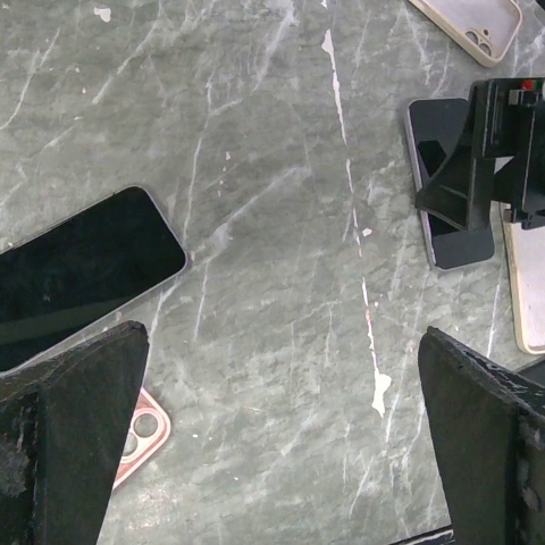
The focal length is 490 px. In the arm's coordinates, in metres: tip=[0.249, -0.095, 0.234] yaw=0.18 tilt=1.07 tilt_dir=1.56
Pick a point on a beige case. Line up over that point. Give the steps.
Beige case: at (544, 284)
Spot straight below the gripper: (191, 340)
Offset right in the image ≈ 0.328 m
Offset up in the image ≈ 0.059 m
Image right, in the arm's axes = (cos(yaw), sin(yaw)) = (cos(0.18), sin(0.18)) = (0.984, 0.179)
Image up, in the arm's axes = (-sin(yaw), cos(yaw)) = (-0.179, 0.984)
Move = offset right × image right + offset up × image up = 0.328 × (0.984, 0.179) + 0.059 × (-0.179, 0.984) = (0.312, 0.117) m
Target = tip + move = (0.249, -0.095) + (0.312, 0.117) = (0.561, 0.022) m
Length of the move = √(0.312² + 0.117²) = 0.333 m
Lined up to begin with (within 0.02 m)? 0.333 ≥ 0.02, so no
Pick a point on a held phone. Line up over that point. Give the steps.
Held phone: at (463, 246)
Spot straight below the gripper: (191, 340)
Offset right in the image ≈ 0.231 m
Offset up in the image ≈ 0.087 m
Image right, in the arm's axes = (cos(yaw), sin(yaw)) = (cos(0.18), sin(0.18)) = (0.984, 0.179)
Image up, in the arm's axes = (-sin(yaw), cos(yaw)) = (-0.179, 0.984)
Move = offset right × image right + offset up × image up = 0.231 × (0.984, 0.179) + 0.087 × (-0.179, 0.984) = (0.212, 0.127) m
Target = tip + move = (0.249, -0.095) + (0.212, 0.127) = (0.461, 0.032) m
Length of the move = √(0.212² + 0.127²) = 0.247 m
Lined up to begin with (within 0.02 m)? 0.247 ≥ 0.02, so no
